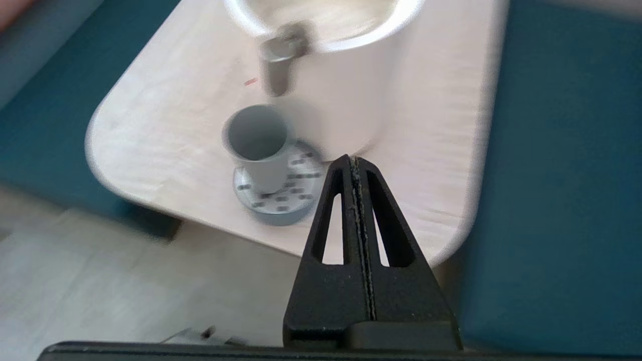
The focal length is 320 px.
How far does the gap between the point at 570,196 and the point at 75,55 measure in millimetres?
1497

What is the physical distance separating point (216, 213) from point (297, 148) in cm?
15.6

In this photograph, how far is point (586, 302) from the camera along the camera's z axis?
0.688m

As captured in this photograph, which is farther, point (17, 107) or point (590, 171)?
point (17, 107)

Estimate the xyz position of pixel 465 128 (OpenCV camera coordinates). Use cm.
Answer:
(23.3, -8.7, 52.8)

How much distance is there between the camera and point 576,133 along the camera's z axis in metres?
0.861

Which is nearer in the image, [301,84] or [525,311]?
[301,84]

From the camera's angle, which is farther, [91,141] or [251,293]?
[251,293]

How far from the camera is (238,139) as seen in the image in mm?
371

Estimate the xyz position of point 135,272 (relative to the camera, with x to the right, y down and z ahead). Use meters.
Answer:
(-0.706, 0.341, 1.183)

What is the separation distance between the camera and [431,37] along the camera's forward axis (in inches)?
24.31

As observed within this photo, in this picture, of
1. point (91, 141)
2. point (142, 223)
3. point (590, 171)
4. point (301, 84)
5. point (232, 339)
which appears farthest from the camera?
point (232, 339)

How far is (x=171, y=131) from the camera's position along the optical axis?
0.539 m

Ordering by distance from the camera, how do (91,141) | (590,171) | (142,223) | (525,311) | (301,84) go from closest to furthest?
(301,84), (91,141), (525,311), (590,171), (142,223)

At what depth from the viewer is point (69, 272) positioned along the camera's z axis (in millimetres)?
1184

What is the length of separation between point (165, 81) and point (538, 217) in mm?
873

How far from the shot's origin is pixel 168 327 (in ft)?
3.628

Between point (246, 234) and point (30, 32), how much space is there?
1.033 metres

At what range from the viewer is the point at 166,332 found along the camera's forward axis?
43.30 inches

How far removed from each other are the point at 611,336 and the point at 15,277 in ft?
6.029

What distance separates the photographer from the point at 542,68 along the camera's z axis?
3.129 ft

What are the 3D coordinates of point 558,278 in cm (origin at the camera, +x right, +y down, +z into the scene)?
(52.4, 21.8, 70.9)

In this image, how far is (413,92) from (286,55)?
0.355 metres
